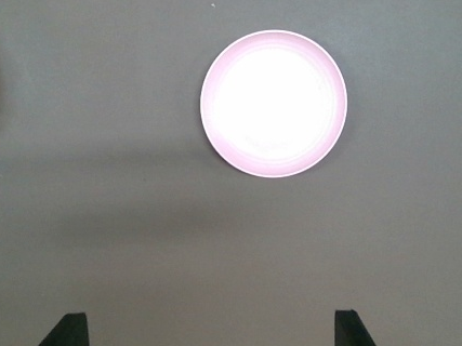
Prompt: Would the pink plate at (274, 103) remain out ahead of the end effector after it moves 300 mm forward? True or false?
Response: True.

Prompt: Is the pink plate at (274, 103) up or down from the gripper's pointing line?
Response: up

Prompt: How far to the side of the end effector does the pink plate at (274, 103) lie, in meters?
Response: 0.063 to the right

